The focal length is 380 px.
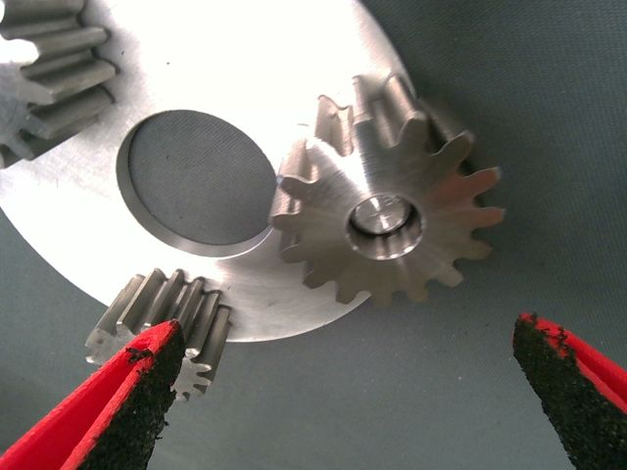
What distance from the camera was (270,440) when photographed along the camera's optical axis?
21.0 centimetres

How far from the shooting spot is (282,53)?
3.65 inches

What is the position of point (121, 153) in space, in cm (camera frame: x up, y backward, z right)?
(2.3, -11.3, -6.0)

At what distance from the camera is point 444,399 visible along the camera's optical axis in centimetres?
18.0

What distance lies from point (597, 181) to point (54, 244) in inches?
7.14

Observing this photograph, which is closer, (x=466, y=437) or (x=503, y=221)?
(x=503, y=221)

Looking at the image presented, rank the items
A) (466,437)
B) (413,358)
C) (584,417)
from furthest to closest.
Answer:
(466,437) → (413,358) → (584,417)

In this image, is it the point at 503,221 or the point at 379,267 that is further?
the point at 503,221

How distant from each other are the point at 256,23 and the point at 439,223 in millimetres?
64

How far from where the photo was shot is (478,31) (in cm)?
9.4

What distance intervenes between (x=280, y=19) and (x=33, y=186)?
0.094 metres

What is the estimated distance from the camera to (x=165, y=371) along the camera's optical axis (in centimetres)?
8.5

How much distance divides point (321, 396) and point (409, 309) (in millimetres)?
70

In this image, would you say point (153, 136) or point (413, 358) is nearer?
point (153, 136)

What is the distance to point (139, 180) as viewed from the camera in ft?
0.404

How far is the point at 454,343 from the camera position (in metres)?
0.158

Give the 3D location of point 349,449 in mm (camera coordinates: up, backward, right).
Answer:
(-124, -210, 17)

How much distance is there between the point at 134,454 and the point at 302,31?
98 millimetres

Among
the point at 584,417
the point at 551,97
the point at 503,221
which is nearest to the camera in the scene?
the point at 584,417

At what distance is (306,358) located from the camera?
169mm

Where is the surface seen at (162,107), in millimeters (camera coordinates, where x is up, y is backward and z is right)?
(33, -101, -43)

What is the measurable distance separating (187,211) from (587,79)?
125 millimetres

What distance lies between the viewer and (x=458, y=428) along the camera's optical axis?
0.192m
